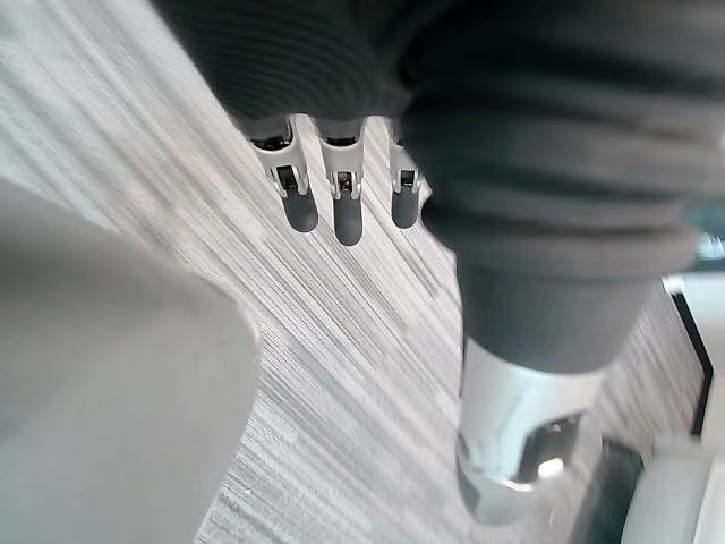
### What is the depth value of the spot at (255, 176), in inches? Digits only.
22

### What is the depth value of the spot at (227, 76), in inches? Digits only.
3

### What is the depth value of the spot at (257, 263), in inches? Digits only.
22

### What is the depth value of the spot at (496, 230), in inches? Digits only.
2

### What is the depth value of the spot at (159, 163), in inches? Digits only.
19

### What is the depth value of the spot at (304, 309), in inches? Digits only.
23

